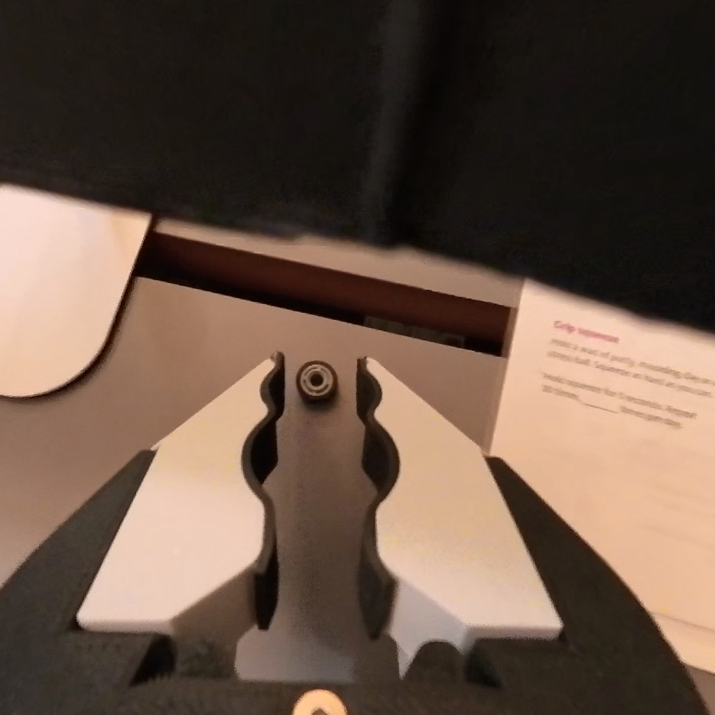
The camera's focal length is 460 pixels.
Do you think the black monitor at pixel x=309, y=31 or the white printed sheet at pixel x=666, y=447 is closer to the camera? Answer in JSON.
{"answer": "black monitor"}
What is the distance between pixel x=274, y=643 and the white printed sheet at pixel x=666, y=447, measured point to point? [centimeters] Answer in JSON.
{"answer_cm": 14}
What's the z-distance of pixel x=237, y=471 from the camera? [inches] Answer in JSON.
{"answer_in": 3}
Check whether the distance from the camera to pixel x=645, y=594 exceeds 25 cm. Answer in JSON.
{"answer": false}
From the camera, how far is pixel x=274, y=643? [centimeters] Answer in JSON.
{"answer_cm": 13}
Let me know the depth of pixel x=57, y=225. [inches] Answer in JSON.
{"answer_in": 7}
